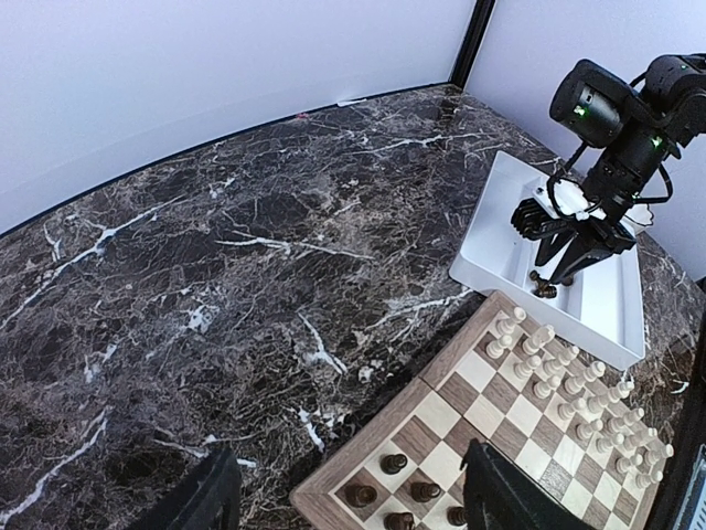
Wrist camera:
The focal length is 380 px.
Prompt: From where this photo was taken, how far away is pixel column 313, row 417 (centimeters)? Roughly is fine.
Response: 29 cm

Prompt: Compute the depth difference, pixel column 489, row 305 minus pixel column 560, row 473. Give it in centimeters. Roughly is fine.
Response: 10 cm

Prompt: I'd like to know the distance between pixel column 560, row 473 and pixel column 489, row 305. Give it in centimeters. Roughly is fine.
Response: 18 cm

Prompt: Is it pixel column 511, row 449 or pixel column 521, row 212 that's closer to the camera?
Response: pixel column 511, row 449

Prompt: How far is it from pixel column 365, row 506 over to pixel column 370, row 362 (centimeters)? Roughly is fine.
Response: 13 cm

